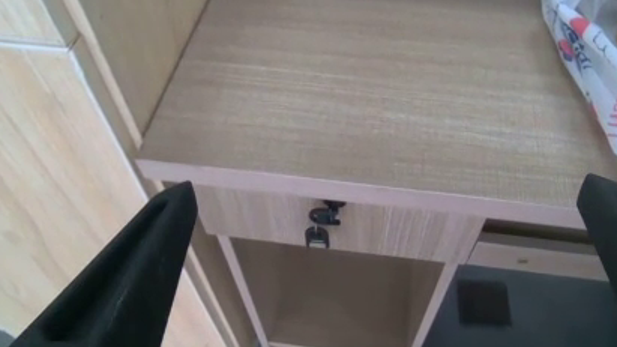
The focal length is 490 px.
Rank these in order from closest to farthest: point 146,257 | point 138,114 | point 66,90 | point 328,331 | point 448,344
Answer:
point 146,257 < point 66,90 < point 138,114 < point 328,331 < point 448,344

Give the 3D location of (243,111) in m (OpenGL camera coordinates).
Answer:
(-0.057, 0.055, -0.461)

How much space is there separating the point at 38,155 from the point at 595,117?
20.09 inches

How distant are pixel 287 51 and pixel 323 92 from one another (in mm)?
69

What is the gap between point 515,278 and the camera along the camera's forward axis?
1.116 meters

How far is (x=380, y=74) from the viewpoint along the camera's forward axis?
0.493 meters

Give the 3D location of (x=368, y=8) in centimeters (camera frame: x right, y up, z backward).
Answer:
(6.7, 18.1, -56.0)

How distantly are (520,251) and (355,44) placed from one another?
271 mm

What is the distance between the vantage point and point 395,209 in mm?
449

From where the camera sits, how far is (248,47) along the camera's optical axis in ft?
1.698

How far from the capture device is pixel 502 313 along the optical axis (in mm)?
1054

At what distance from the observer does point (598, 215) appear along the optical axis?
0.393 feet

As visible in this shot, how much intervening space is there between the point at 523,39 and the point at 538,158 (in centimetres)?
16.6

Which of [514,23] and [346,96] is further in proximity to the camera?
[514,23]

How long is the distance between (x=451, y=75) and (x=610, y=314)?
0.880 m

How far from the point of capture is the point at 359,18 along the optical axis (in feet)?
1.794

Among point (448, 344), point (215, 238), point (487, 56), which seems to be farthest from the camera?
point (448, 344)

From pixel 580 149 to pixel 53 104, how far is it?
44.0cm

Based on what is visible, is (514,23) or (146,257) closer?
(146,257)

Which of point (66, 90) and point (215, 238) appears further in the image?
point (215, 238)

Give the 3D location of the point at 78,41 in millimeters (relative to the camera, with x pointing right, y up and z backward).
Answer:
(-157, 90, -359)

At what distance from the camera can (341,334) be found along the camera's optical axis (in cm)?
91.4

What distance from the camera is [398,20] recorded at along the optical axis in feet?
1.794
